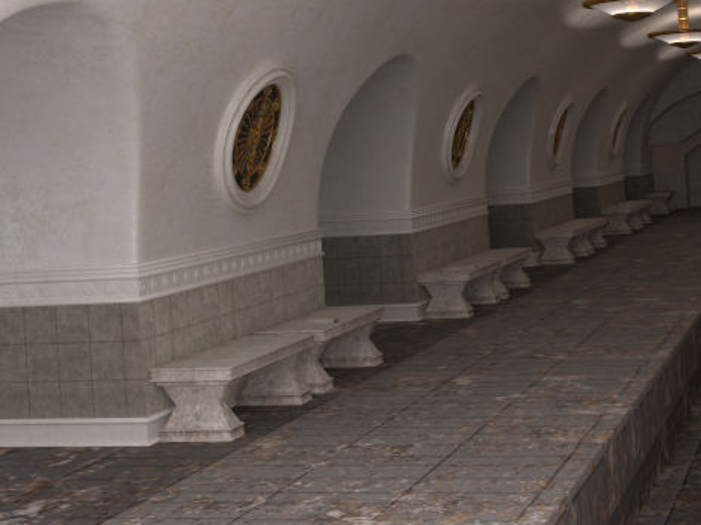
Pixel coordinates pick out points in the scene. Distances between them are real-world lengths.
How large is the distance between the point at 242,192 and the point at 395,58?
3490 millimetres

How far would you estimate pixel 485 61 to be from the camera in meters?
16.0

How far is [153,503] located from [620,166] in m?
22.4

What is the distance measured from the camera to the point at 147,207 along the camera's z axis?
941cm

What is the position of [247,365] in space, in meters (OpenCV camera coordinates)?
(-0.70, 0.71, 9.49)

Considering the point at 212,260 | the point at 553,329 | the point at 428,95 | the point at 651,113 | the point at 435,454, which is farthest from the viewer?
the point at 651,113

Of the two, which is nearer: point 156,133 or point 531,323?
point 156,133

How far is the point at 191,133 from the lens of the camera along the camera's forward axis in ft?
32.1

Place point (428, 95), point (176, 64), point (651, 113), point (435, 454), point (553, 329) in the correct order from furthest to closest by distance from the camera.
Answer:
point (651, 113)
point (428, 95)
point (553, 329)
point (176, 64)
point (435, 454)

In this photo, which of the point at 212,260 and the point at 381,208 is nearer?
the point at 212,260

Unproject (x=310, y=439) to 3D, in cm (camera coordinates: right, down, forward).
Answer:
(-26, 117, 915)

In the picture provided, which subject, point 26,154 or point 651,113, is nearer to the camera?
point 26,154

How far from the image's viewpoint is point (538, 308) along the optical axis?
15.3 m

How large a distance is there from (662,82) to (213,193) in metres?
22.0

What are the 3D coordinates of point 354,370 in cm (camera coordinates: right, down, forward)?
(4, 94, 1190)

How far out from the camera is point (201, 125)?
9.91m

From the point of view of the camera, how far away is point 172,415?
9494mm

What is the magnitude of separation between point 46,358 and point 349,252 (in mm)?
6011

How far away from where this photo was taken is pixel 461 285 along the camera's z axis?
1493 cm

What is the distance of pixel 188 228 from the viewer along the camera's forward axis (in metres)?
10.0

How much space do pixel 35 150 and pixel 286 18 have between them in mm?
2172

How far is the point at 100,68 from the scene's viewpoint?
8.73 m

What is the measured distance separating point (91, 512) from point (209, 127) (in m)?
3.32
